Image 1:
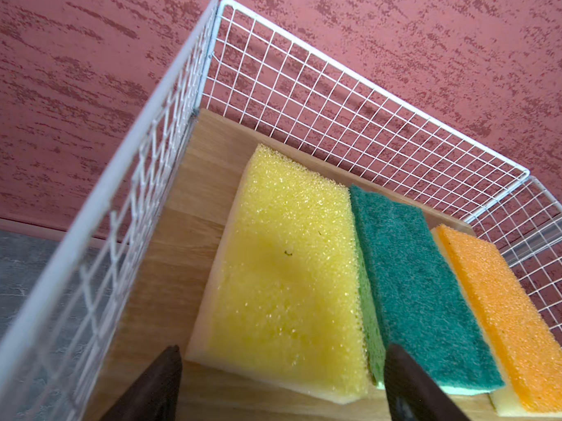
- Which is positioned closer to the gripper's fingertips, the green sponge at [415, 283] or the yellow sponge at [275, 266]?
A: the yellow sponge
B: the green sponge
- A
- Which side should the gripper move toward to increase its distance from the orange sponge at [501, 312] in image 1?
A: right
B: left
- B
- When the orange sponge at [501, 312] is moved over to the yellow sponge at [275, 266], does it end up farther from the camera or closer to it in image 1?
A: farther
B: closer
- B
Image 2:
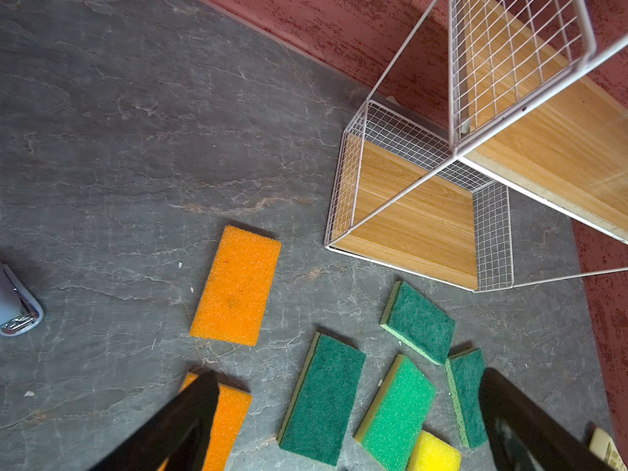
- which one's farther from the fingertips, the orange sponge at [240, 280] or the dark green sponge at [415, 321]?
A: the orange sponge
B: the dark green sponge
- B
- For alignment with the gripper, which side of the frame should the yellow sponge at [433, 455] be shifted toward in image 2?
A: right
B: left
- B
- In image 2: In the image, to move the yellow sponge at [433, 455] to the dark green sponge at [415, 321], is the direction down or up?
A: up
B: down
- A
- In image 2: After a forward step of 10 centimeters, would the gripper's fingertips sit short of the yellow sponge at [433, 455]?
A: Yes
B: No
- A
